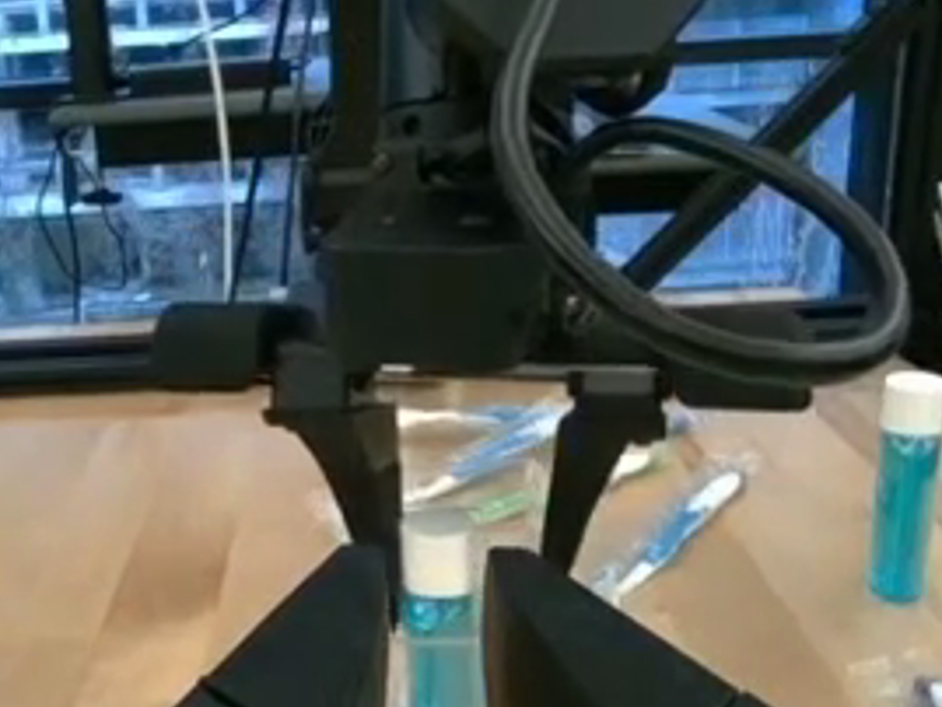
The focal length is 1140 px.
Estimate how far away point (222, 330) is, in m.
0.345
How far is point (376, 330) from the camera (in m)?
0.280
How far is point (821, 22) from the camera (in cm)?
341.0
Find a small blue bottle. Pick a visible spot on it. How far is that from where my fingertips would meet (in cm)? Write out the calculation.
Where the fingertips would meet: at (427, 595), depth ≈ 11.0 cm
Small blue bottle: at (915, 404), depth ≈ 44.0 cm
Ahead = object depth - fingertip depth = 44.0 - 11.0 = 33.0 cm
Right of the fingertips ≈ 22.1 cm
Down from the fingertips ≈ -1.6 cm
Total distance = √(ahead² + right² + down²) = √(33.0² + 22.1² + (-1.6)²) = 39.7 cm
